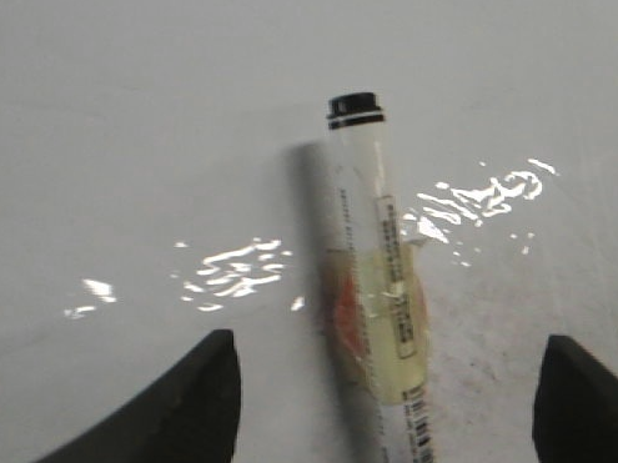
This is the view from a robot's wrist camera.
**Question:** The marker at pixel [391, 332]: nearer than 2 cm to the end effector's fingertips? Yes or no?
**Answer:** No

